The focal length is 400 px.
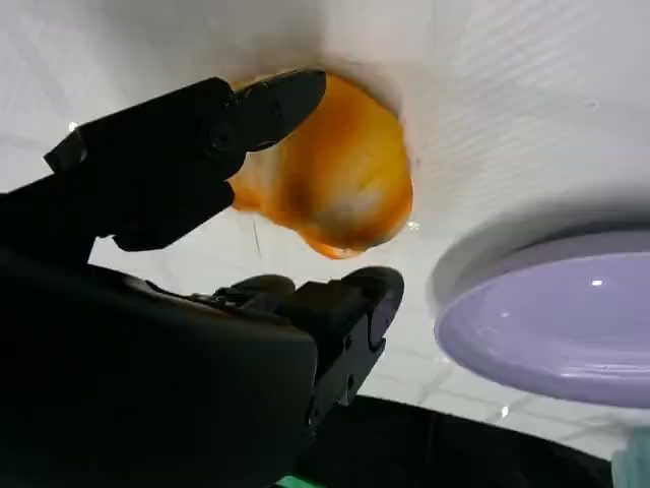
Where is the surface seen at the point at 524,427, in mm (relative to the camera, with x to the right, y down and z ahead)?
(238, 214, 470)

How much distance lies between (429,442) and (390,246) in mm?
730

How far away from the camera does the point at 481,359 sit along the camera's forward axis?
0.967 ft

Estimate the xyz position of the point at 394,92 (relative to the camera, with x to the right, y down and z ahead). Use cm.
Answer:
(2.7, -6.2, 15.7)

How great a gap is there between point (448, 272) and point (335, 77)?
14.5 centimetres

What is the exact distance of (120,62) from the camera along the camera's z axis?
0.18 m

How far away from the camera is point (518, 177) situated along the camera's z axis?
6.87 inches

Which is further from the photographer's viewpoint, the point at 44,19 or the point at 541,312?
the point at 541,312

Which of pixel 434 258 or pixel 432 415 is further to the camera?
pixel 432 415

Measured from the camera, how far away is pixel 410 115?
16.3cm

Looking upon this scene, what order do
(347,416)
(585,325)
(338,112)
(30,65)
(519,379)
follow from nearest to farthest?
(338,112) < (30,65) < (585,325) < (519,379) < (347,416)

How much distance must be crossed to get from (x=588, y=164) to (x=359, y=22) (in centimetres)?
10.7

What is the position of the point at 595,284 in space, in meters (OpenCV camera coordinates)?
(0.150, 0.020, 0.219)

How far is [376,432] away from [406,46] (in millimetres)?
835

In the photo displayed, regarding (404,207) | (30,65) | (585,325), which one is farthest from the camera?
(585,325)

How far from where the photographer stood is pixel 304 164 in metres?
0.14

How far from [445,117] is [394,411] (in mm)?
812

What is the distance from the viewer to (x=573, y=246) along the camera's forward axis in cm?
17.5

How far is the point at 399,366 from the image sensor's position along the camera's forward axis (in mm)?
408

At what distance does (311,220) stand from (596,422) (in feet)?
1.36

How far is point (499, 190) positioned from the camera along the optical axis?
18.3cm

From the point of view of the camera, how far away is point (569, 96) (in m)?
0.14

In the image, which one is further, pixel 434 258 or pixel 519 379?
pixel 519 379
